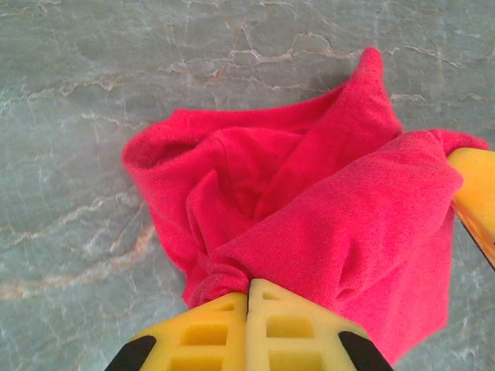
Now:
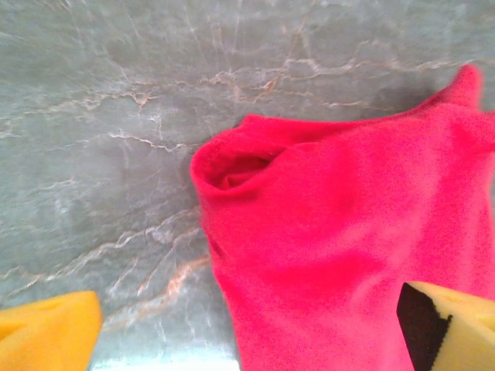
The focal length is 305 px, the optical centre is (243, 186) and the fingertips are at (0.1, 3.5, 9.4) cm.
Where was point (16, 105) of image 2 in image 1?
[4, 93]
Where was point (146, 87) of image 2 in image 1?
[111, 76]
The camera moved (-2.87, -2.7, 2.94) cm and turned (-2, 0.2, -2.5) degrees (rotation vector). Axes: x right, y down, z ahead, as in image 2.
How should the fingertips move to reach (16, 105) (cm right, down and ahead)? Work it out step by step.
Match in image 1: (4, 93)
Lens distortion: small
Without the rotation = (4, 93) rotated by (2, -0.2, 2.5) degrees = (4, 70)
Disparity in y = 70 - 105 = -35 px
Pixels from centre = 70 - 186 = -116 px
Depth = (focal length * move down - pixels from centre * move ahead) / disparity = (305 * (-2.7) - (-116) * 2.94) / (-35) = (-823.5 - (-341.04)) / (-35) = -482.46 / (-35) = 13.8 cm
Right of the camera = (x - centre x) * depth / focal length = (16 - 243) * 13.8 / 305 = -10.3 cm
Down from the camera = (y - centre y) * depth / focal length = (105 - 186) * 13.8 / 305 = -3.7 cm
From the fingertips = (right, down, depth) - fingertips = (-10.3, -3.7, 13.8) - (0.1, 3.5, 9.4) = (-10.4, -7.2, 4.4) cm
Between the fingers? no
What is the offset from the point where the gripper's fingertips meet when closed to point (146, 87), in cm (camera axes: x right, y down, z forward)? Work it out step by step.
Match in image 1: (111, 76)
Lens distortion: small
Without the rotation = (111, 76) rotated by (2, -0.2, 2.5) degrees = (113, 58)
Disparity in x = 113 - 146 = -33 px
Pixels from centre = 113 - 243 = -130 px
Depth = (focal length * move right - pixels from centre * move ahead) / disparity = (305 * (-2.87) - (-130) * 2.94) / (-33) = (-875.35 - (-382.2)) / (-33) = -493.15 / (-33) = 14.9 cm
Right of the camera = (x - centre x) * depth / focal length = (146 - 243) * 14.9 / 305 = -4.7 cm
Down from the camera = (y - centre y) * depth / focal length = (87 - 186) * 14.9 / 305 = -4.8 cm
From the fingertips = (right, down, depth) - fingertips = (-4.7, -4.8, 14.9) - (0.1, 3.5, 9.4) = (-4.8, -8.3, 5.5) cm
Between the fingers? no
